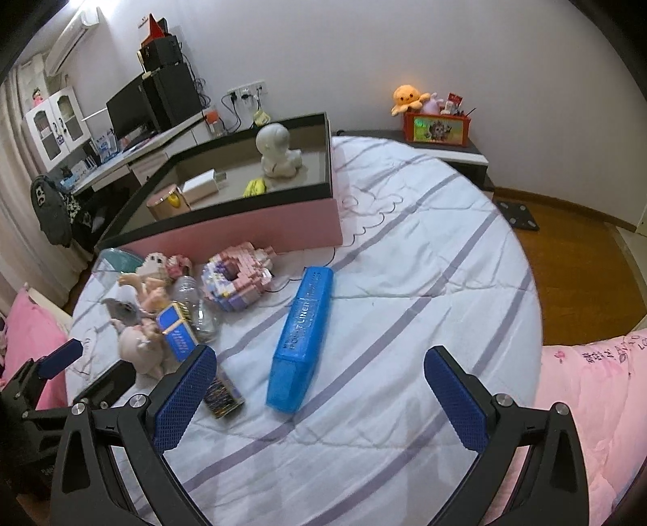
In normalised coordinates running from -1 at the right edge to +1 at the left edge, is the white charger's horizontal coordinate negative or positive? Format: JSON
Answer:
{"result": "positive"}
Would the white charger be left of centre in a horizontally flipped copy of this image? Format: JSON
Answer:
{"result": "no"}
